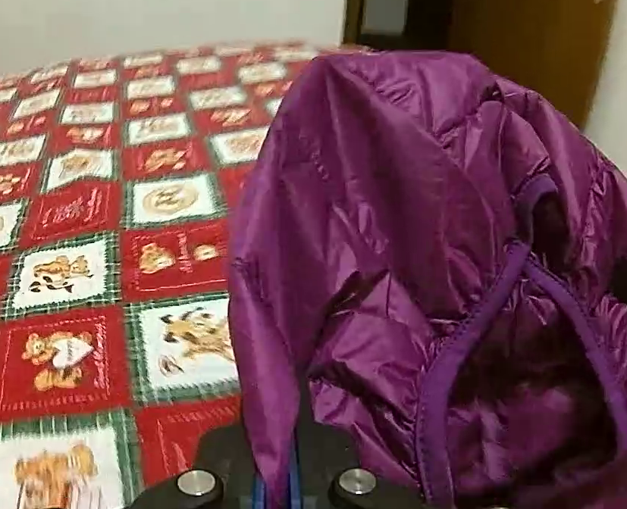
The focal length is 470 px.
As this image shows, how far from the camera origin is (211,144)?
1.740 ft

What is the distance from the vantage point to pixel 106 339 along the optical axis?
28.0 cm

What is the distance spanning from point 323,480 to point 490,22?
2.542 meters

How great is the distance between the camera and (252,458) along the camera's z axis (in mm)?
85

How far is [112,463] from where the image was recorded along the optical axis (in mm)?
210

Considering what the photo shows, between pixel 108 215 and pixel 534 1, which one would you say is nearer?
pixel 108 215

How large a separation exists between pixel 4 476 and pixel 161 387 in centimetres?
10.8

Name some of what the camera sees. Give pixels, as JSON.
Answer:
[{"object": "jacket", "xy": [424, 231]}]

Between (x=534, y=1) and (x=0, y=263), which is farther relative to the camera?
(x=534, y=1)

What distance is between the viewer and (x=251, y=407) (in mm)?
94

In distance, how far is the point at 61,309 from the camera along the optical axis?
0.295 m

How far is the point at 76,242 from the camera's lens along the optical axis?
359mm

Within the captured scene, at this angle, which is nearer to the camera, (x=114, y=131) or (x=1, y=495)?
(x=1, y=495)

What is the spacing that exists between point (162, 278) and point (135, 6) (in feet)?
5.209

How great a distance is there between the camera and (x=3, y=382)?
237 millimetres

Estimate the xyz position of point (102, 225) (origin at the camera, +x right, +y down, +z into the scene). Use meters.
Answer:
(-0.183, -0.026, 0.378)

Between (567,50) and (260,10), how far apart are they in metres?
1.361

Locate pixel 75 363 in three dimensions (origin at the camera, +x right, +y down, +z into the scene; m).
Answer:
(-0.148, 0.068, 0.260)
